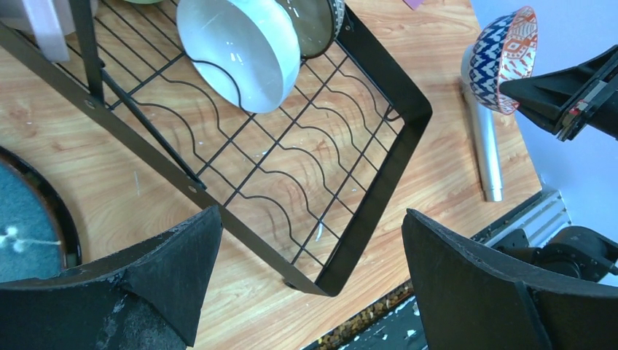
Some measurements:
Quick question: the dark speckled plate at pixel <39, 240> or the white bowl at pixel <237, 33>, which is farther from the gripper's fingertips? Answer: The white bowl
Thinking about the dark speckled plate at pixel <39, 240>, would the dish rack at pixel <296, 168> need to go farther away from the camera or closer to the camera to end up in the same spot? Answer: Closer
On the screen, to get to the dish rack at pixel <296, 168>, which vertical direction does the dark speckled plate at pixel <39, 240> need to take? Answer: Up
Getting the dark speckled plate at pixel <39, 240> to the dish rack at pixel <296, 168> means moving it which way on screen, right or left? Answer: Right
